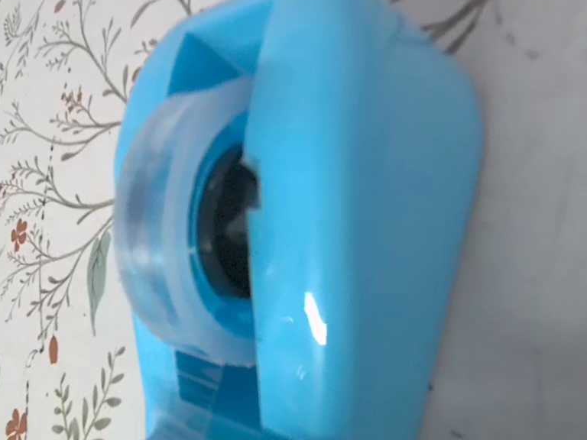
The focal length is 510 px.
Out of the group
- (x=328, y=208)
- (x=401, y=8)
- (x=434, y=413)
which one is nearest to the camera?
(x=328, y=208)

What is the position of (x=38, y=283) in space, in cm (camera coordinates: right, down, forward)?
(-10.2, 2.3, 18.9)

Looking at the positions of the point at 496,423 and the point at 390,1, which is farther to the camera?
the point at 390,1

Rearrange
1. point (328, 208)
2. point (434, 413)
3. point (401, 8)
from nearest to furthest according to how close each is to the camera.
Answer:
1. point (328, 208)
2. point (434, 413)
3. point (401, 8)

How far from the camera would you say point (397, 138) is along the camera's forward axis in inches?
3.26

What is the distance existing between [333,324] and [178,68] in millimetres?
54

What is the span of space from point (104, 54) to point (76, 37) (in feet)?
0.099

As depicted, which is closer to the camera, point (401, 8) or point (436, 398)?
point (436, 398)

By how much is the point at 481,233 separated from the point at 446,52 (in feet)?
0.119

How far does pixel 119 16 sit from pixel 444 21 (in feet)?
0.427

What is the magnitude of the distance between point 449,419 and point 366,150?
0.049 m

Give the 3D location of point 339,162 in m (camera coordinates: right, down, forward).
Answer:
(0.005, -0.007, 0.075)

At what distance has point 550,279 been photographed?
9.6 centimetres

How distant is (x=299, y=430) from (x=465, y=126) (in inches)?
2.21

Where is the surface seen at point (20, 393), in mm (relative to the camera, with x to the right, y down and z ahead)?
(-106, 63, 176)

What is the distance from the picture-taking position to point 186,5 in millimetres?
176

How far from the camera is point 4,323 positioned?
198 mm

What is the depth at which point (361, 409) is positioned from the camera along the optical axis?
0.265ft

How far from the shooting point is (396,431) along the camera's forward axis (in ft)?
0.295

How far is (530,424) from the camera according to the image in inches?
3.55

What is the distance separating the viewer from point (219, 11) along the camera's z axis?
0.098 meters

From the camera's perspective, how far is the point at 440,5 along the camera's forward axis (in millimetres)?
122

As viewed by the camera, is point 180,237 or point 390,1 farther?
point 390,1
